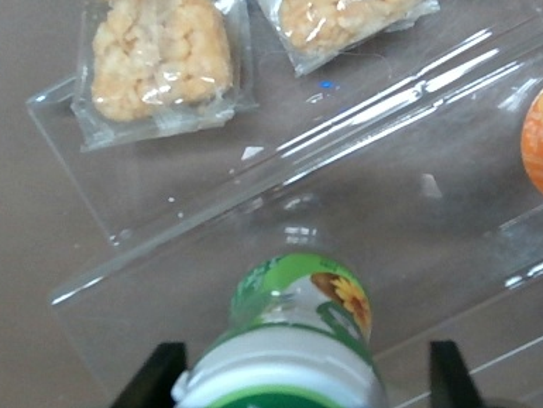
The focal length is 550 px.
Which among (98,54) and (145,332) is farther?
(145,332)

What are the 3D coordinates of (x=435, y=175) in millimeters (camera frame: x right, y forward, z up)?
(84, 272, 14)

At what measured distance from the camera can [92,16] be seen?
0.240 metres

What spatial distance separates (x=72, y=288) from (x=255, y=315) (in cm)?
18.8

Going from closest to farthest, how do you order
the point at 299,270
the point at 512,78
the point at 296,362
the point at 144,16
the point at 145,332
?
1. the point at 296,362
2. the point at 299,270
3. the point at 144,16
4. the point at 512,78
5. the point at 145,332

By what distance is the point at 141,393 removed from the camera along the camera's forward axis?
125 mm

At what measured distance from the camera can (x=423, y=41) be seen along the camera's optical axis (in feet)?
0.845

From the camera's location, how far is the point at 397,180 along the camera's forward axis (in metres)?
0.275

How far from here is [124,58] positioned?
0.230 m

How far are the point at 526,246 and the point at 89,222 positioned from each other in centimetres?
23.2

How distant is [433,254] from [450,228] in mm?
17

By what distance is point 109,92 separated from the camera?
0.231m

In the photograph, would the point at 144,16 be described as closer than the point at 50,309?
Yes

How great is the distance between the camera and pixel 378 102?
26.7cm

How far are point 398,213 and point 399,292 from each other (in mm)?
43

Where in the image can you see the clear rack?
[453,213]

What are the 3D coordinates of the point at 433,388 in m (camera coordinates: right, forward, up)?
(0.041, 0.135, -0.047)

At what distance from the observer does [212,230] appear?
0.967ft
